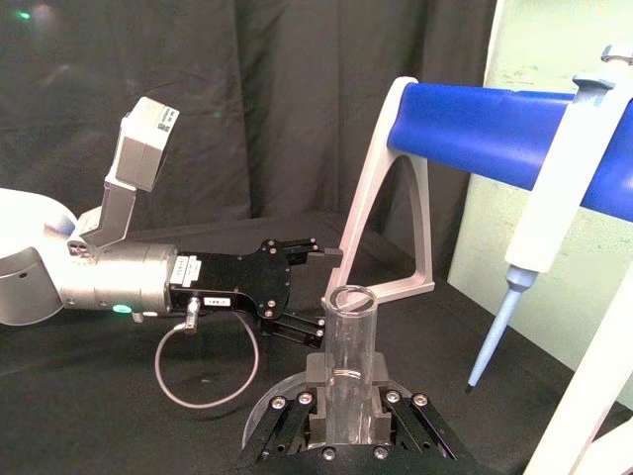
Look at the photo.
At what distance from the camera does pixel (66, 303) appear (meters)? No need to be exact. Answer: 0.30 meters
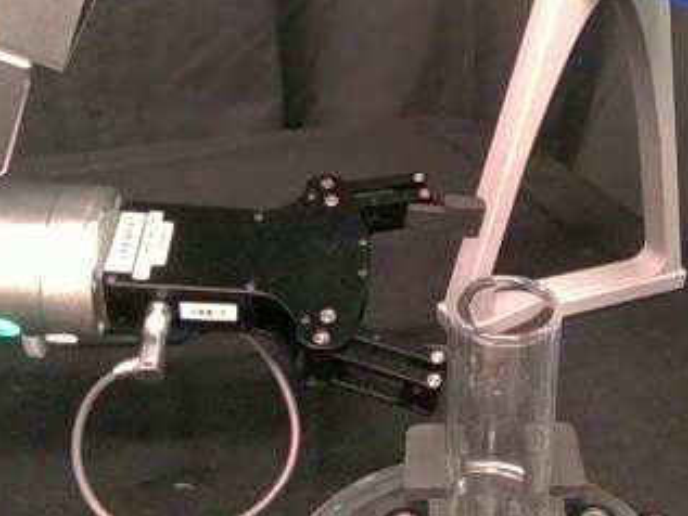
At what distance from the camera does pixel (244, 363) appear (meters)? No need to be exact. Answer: 0.47 meters
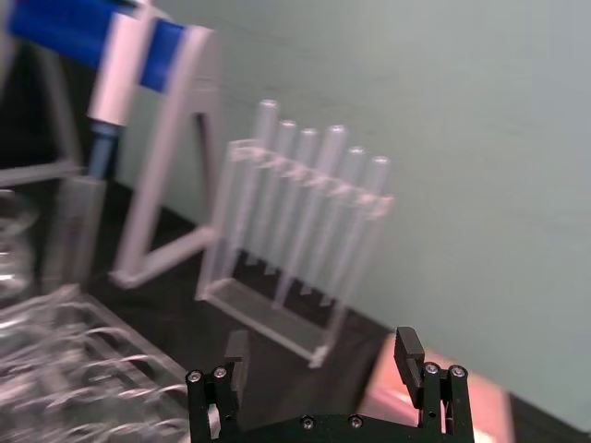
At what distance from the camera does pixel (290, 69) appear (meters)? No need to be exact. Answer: 0.74 meters
